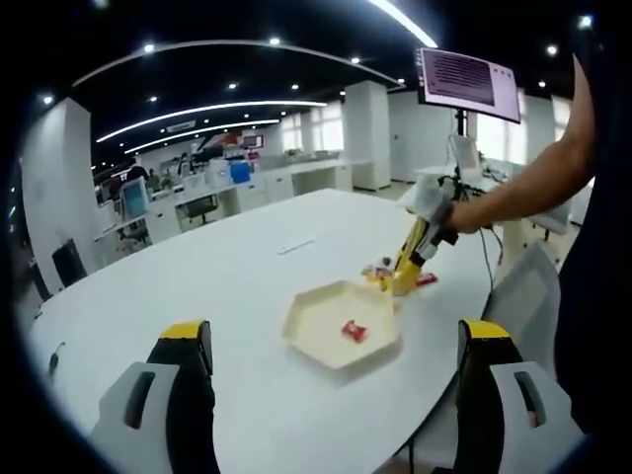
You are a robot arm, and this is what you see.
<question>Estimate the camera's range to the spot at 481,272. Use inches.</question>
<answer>18.5</answer>
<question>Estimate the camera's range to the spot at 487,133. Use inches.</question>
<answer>118.6</answer>
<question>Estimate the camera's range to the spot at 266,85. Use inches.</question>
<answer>152.0</answer>
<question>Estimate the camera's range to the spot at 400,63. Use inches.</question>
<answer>113.8</answer>
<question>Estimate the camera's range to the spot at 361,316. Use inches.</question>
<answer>15.4</answer>
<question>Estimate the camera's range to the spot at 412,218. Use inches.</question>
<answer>34.4</answer>
